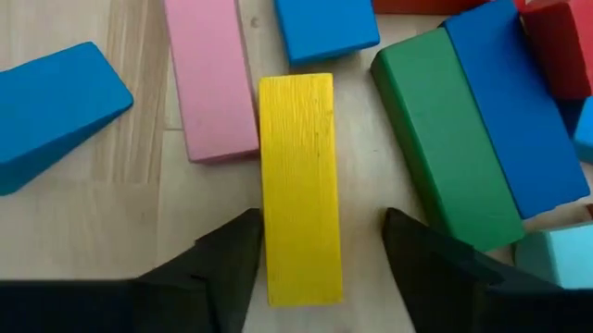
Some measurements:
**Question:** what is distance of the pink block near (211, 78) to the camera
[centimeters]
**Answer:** 10.3 cm or so.

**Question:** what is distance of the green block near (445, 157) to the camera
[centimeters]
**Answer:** 10.0 cm or so.

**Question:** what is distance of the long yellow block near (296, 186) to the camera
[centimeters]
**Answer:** 10.0 cm or so.

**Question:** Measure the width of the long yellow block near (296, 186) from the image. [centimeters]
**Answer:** Approximately 2.5 cm.

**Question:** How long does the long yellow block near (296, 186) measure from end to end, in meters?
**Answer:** Roughly 0.075 m.

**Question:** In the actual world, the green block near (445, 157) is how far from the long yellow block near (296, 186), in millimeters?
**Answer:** Roughly 50 mm in a straight line.

